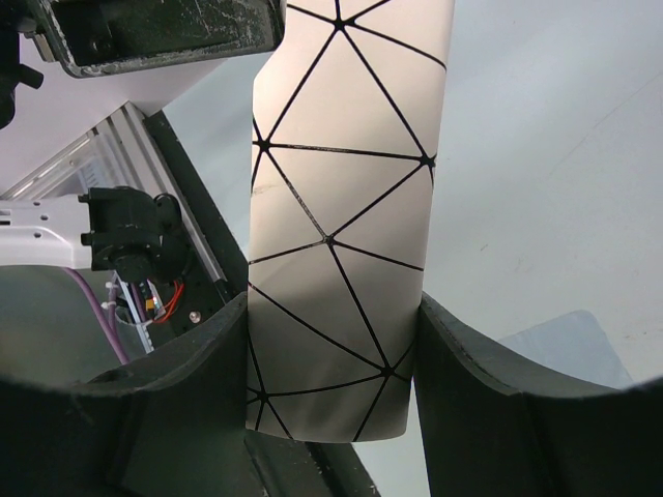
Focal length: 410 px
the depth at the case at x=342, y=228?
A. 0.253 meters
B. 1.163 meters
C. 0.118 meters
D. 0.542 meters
C

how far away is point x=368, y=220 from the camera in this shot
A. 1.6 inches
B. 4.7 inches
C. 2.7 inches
B

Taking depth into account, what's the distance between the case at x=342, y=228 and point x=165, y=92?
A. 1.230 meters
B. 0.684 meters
B

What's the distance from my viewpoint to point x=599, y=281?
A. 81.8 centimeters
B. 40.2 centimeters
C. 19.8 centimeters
B

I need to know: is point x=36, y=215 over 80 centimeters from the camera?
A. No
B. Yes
A

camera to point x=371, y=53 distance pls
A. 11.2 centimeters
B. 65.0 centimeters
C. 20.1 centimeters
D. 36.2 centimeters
A

